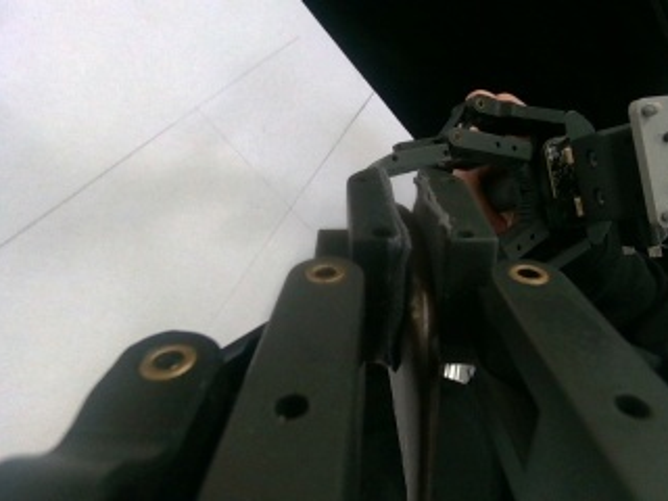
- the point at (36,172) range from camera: 22.1 centimeters
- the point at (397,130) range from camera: 52.3 centimeters
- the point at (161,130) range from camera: 28.3 centimeters
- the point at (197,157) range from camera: 29.3 centimeters
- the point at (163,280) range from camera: 24.4 centimeters
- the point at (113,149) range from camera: 25.5 centimeters
